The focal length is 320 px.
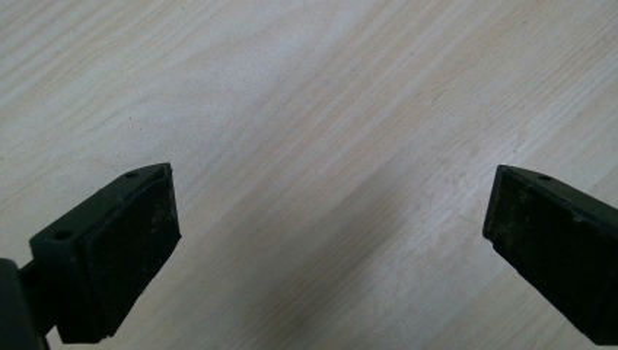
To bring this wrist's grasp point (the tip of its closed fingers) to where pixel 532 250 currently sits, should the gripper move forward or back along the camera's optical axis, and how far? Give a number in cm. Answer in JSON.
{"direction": "back", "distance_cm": 3.4}

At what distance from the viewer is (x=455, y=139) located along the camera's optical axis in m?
0.136

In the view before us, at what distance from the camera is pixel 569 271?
6.9 centimetres

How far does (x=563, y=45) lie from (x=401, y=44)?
7.4 centimetres

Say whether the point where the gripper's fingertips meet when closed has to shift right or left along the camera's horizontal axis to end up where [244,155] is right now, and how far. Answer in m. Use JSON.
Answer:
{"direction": "left", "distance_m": 0.037}

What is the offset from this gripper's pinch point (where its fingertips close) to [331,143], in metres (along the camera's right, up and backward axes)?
(0.000, 0.015, -0.022)

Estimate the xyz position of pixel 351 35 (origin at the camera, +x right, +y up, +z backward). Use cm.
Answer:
(1.8, 6.0, -13.6)

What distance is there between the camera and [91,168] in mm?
128

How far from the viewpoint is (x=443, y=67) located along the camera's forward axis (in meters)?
0.138

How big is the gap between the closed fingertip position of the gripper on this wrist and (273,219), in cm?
3.5

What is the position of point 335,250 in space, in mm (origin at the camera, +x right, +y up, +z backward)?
(11, -31, -131)

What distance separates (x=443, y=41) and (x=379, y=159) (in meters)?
0.060

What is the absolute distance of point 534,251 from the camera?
7.7 centimetres

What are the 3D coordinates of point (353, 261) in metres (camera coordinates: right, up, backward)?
(0.018, -0.036, -0.131)

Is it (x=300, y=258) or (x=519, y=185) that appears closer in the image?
(x=519, y=185)

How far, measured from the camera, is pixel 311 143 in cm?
13.3

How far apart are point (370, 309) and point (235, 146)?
0.088 m

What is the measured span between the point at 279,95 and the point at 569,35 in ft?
0.437

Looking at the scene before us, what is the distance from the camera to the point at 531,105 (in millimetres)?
139

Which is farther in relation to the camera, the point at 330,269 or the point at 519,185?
the point at 330,269

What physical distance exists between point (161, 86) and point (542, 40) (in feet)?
0.552

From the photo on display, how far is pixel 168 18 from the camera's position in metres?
0.133

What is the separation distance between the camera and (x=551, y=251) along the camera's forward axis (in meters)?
0.072

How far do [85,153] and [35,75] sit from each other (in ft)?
0.126
